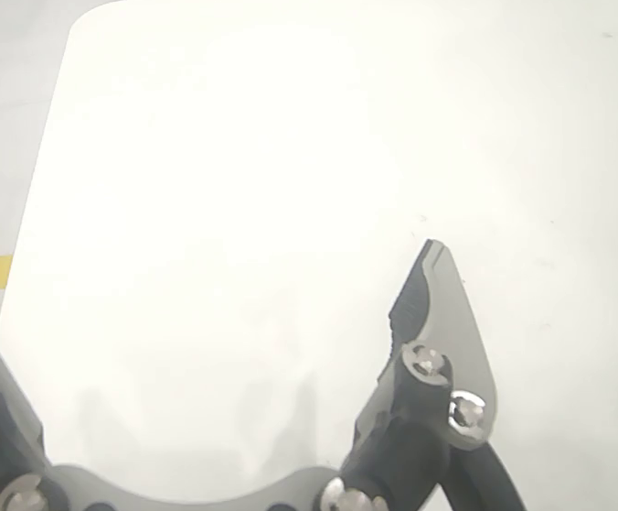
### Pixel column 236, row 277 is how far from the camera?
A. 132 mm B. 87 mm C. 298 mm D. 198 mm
C

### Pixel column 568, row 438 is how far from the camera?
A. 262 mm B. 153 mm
A

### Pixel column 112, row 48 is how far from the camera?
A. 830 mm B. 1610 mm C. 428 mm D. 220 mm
C

